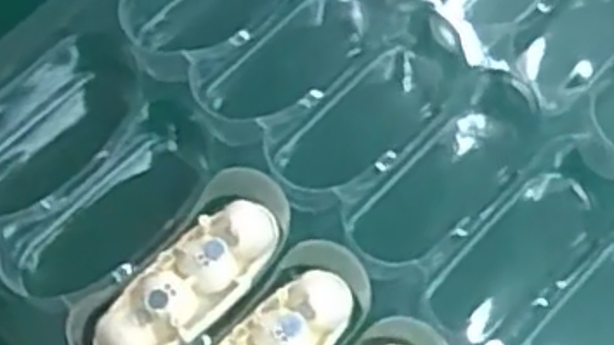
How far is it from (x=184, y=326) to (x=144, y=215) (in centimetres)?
7.1

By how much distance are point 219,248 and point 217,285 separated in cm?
1.1

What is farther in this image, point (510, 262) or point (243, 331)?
point (510, 262)

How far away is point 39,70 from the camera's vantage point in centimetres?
31.4

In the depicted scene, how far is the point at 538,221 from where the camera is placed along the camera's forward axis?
32.7 cm

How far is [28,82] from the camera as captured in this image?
0.314 meters

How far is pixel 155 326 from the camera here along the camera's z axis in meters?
0.285

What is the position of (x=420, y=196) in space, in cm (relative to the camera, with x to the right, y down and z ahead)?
(3.8, 0.8, 33.9)

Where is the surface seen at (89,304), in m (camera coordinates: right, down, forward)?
(-0.063, 0.038, 0.291)

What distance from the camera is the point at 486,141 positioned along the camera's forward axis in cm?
33.5

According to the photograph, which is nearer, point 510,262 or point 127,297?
point 127,297

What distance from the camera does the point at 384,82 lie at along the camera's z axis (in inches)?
13.39

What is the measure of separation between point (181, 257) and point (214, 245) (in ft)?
0.034

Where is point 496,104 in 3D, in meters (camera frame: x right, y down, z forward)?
(0.062, -0.022, 0.331)

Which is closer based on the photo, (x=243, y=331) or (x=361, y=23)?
(x=243, y=331)

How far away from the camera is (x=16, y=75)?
0.311 m

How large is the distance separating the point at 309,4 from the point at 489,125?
7.4 centimetres

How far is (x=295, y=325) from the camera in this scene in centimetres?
28.3

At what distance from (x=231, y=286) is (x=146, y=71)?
76 mm

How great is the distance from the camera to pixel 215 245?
292 millimetres
